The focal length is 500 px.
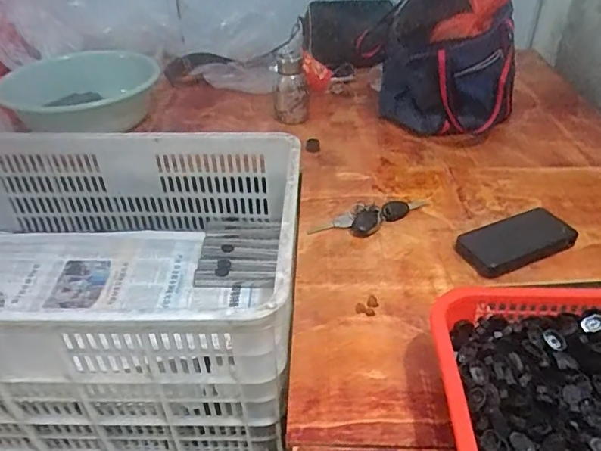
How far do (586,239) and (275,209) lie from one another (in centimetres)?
48.5

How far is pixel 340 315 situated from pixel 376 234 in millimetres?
160

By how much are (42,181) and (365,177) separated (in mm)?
543

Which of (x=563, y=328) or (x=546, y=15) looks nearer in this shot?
(x=563, y=328)

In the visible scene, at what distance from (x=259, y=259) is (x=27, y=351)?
0.36 m

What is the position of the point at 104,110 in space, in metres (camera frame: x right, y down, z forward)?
(-0.305, -0.179, 0.783)

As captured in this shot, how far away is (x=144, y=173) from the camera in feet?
2.76

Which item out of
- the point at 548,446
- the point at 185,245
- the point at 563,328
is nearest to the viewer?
the point at 548,446

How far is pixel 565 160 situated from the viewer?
2.800ft

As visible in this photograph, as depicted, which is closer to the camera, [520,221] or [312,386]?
[312,386]

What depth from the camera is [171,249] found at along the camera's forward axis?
34.03 inches

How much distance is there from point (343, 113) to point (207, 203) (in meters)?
0.34

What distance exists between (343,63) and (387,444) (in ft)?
2.73

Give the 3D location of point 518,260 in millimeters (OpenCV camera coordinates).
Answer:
(284, 46, 653)

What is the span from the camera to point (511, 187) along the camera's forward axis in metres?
0.79

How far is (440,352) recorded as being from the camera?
467 millimetres

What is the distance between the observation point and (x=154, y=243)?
882 millimetres

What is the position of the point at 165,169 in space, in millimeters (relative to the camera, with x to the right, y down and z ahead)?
(-228, -94, 846)

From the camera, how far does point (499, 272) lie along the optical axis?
640 mm

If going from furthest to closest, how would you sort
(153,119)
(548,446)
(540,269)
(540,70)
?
(540,70)
(153,119)
(540,269)
(548,446)

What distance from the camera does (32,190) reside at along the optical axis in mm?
859

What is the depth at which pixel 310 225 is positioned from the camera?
0.74 m

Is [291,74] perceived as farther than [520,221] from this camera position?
Yes
